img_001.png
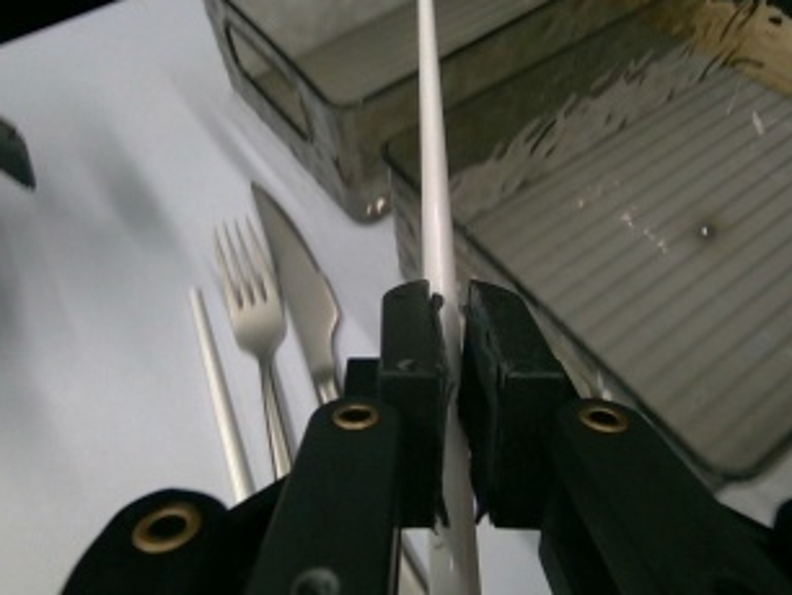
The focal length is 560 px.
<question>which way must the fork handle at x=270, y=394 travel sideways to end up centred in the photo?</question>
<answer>right</answer>
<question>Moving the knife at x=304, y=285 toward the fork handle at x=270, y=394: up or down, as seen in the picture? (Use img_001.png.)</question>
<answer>down</answer>
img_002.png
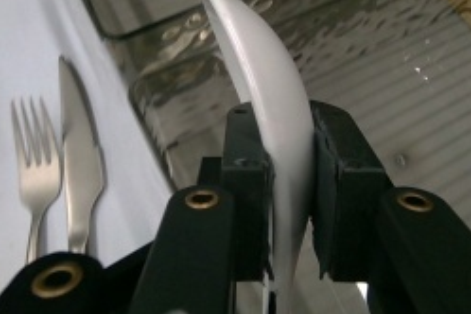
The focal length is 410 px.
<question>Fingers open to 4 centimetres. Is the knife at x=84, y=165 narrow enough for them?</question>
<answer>yes</answer>
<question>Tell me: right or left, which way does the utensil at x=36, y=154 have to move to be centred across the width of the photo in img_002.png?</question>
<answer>right</answer>
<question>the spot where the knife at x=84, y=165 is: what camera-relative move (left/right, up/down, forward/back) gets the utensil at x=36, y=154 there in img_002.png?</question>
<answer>3.1 centimetres to the right; 0.6 centimetres down; 0.6 centimetres back</answer>
